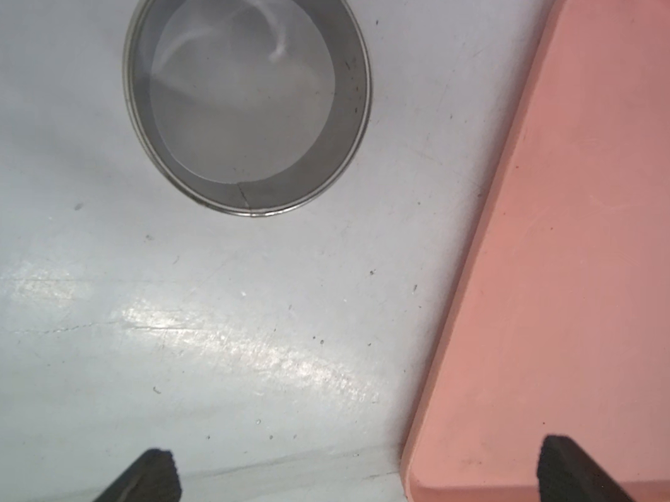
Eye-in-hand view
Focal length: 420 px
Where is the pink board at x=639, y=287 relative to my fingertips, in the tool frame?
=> 7.4in right / 2.4in down / 5.8in forward
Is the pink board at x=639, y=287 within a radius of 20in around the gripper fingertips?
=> yes
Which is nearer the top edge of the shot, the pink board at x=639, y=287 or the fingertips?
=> the pink board at x=639, y=287
